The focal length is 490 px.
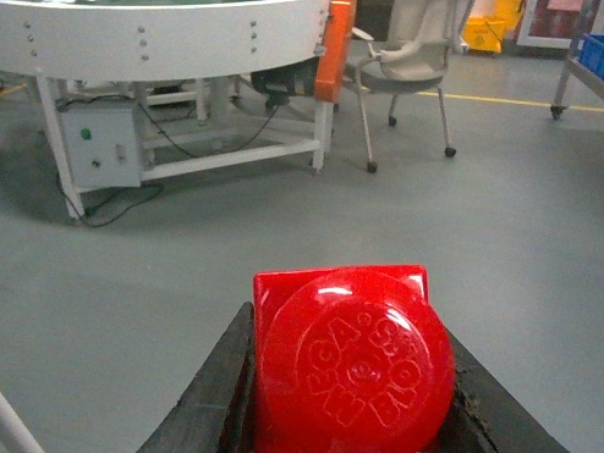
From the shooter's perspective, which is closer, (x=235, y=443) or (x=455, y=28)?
(x=235, y=443)

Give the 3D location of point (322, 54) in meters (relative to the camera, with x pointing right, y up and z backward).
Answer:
(0.079, 0.713, -2.014)

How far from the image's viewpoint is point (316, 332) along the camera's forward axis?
72 mm

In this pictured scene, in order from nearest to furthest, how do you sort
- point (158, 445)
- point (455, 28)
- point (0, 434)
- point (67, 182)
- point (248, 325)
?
point (158, 445), point (248, 325), point (0, 434), point (67, 182), point (455, 28)

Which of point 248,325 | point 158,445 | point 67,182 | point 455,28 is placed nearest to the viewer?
point 158,445

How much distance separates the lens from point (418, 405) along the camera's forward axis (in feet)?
0.220

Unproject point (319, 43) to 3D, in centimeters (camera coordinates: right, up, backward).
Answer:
(6.8, 75.2, -199.5)

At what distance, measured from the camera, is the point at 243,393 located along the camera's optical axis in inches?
2.92

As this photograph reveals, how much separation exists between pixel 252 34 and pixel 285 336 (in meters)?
1.776

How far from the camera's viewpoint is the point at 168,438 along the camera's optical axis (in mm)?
65

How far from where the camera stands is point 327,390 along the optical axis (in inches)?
2.65

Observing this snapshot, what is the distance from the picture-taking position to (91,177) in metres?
1.854

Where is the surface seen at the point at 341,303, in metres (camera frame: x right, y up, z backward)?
(0.006, -0.012, -0.074)

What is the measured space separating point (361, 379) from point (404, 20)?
228.9cm

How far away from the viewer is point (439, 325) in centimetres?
7.3

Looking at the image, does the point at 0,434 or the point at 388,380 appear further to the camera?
the point at 0,434

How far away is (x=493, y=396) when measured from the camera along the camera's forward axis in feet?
0.245

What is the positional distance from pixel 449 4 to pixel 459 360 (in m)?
2.377

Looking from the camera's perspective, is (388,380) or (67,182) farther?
(67,182)

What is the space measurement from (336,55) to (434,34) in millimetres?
542

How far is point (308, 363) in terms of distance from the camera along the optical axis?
69mm

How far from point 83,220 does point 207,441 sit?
209.8cm
